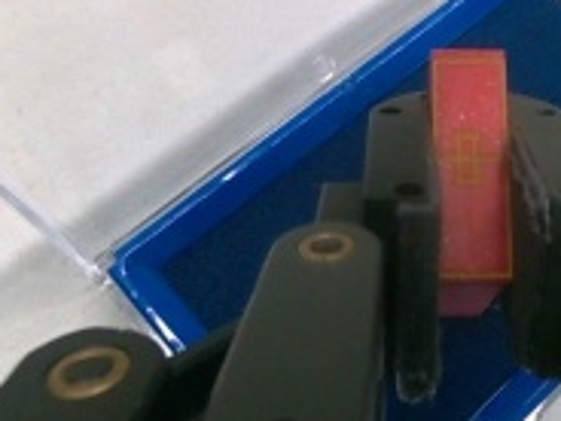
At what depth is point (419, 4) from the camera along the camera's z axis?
0.577 ft

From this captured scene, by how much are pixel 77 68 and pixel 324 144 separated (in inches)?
2.73

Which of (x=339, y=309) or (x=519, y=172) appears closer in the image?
(x=339, y=309)

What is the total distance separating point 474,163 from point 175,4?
11.1cm

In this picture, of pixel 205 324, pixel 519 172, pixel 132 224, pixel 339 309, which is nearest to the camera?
pixel 339 309

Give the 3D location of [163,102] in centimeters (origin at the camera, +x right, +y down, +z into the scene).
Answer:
(-2.8, -2.7, 17.5)

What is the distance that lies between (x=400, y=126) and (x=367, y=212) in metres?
0.023

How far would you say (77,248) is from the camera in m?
0.166

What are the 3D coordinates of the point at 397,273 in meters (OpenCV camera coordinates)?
(0.016, 0.008, 0.086)

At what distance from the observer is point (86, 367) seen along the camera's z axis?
6.9 centimetres

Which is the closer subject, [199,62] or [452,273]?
[452,273]

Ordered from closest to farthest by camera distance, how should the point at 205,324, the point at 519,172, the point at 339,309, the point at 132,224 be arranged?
the point at 339,309 → the point at 519,172 → the point at 205,324 → the point at 132,224

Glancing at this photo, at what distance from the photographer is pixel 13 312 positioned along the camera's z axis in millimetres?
163

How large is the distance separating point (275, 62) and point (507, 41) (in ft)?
0.195

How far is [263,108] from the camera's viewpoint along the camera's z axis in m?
0.171

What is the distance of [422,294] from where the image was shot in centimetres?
8.6

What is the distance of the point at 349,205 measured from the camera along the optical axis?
9.4 centimetres

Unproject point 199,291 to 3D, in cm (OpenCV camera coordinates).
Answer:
(-1.6, 1.7, 14.5)

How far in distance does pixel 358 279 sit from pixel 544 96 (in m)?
0.099

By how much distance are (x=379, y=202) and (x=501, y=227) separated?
0.023 m

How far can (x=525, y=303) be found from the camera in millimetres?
88

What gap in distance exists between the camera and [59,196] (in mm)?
170

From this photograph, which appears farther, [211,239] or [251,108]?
[251,108]
